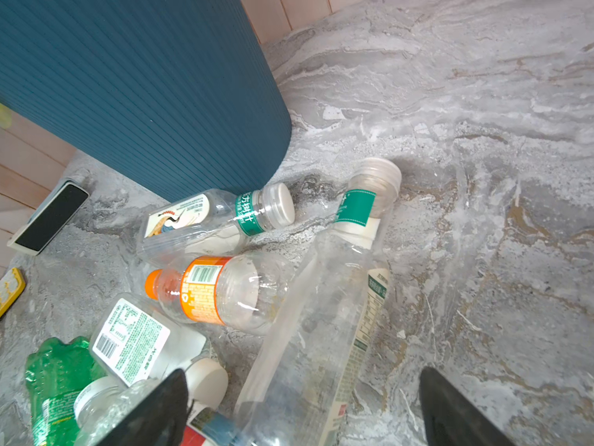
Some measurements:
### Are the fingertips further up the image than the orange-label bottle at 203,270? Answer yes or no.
no

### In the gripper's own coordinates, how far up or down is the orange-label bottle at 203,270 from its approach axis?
39 millimeters down

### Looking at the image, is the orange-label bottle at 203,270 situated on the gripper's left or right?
left

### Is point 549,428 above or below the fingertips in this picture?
below

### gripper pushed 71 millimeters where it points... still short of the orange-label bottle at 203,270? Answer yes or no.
yes

